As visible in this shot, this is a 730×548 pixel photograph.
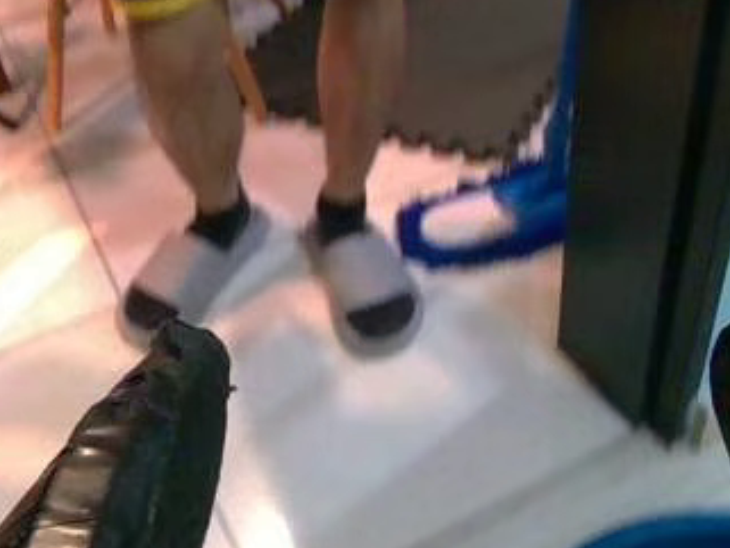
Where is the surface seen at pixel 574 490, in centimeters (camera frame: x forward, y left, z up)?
(90.4, -20.4, -21.0)

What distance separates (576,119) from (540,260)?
0.331 metres

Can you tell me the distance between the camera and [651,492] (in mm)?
895

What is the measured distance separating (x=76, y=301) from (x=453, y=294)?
0.460 meters

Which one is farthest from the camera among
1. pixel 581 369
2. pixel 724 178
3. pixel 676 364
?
pixel 581 369

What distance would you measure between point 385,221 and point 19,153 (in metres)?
0.579

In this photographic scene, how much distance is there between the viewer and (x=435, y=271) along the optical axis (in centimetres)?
114.3

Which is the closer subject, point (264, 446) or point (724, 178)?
point (724, 178)

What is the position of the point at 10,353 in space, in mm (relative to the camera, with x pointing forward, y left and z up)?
(1088, 411, -93)

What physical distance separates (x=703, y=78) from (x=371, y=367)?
0.498 m

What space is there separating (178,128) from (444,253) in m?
0.386

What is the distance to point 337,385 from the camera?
1018mm

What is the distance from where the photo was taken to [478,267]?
1144 millimetres

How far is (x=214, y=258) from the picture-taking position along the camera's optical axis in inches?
43.75

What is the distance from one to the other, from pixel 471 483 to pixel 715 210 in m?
0.361

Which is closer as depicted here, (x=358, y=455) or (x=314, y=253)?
(x=358, y=455)

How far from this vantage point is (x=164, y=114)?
0.893 m

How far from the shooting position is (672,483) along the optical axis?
0.902m

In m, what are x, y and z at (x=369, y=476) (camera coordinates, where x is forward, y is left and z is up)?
(0.931, -0.006, -0.202)

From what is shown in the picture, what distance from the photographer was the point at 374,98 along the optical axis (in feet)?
3.230

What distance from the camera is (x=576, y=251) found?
0.918 m

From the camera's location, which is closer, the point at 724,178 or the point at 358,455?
the point at 724,178

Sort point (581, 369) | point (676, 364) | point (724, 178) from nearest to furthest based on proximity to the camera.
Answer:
point (724, 178), point (676, 364), point (581, 369)
